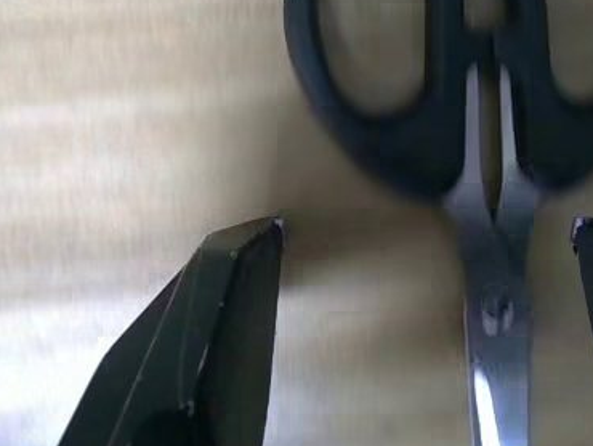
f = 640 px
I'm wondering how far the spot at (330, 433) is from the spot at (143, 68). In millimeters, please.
approx. 72 mm
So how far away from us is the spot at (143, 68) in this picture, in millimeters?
approx. 109 mm
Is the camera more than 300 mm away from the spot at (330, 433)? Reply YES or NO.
NO
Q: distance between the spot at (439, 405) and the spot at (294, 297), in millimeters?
approx. 33 mm
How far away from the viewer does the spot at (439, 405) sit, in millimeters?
approx. 114 mm
